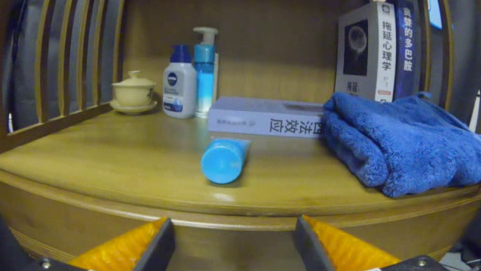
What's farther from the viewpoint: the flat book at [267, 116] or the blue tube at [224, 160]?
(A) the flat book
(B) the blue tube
(A) the flat book
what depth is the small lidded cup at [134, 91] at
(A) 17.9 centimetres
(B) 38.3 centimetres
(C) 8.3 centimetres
(B) 38.3 centimetres
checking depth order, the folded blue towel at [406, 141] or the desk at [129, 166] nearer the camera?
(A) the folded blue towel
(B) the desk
(A) the folded blue towel
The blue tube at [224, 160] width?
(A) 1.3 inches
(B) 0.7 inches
(A) 1.3 inches
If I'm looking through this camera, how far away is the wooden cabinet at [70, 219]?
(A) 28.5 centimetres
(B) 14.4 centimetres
(B) 14.4 centimetres
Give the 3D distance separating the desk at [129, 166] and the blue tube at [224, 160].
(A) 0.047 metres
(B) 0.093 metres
(B) 0.093 metres
